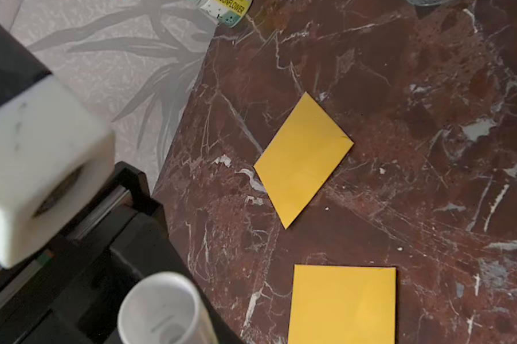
In terms of distance to the camera, which is greater: the glue stick or the yellow envelope at x=309, y=146?
=> The more distant is the yellow envelope.
Before I do anything, I need to know how wide the yellow envelope at x=309, y=146 is. I need it in inches. A rough figure will do.
=> Just about 4 inches.
Could you tell me how far apart the glue stick at x=163, y=322 and the yellow envelope at x=309, y=146 really are (inches)? A rough figure will do.
=> That's roughly 13 inches.
